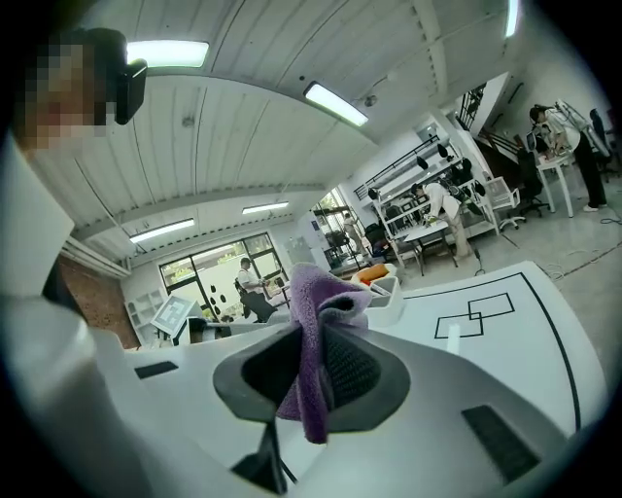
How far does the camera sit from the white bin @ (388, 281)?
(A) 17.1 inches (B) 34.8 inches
A

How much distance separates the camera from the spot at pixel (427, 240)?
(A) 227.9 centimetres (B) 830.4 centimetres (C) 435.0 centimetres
A

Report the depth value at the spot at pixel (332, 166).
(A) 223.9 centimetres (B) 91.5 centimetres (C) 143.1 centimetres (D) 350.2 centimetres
D

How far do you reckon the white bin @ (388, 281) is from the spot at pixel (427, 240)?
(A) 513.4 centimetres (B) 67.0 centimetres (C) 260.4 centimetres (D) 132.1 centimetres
C

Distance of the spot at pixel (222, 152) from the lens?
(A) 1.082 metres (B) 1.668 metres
B

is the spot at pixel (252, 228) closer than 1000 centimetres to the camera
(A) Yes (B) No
A

